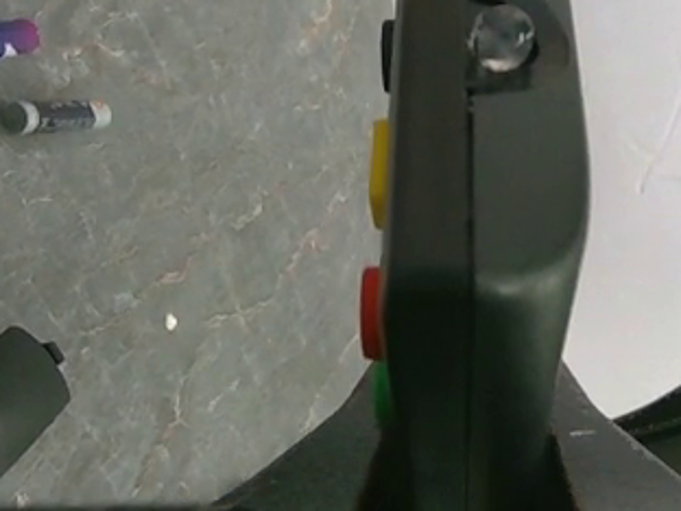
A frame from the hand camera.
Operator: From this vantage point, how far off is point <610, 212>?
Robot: Approximately 0.766 metres
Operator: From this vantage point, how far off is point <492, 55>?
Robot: Approximately 0.066 metres
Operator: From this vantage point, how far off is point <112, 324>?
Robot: Approximately 0.304 metres
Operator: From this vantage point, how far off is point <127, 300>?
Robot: Approximately 0.314 metres
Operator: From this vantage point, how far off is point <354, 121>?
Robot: Approximately 0.594 metres
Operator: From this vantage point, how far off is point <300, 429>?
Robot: Approximately 0.429 metres
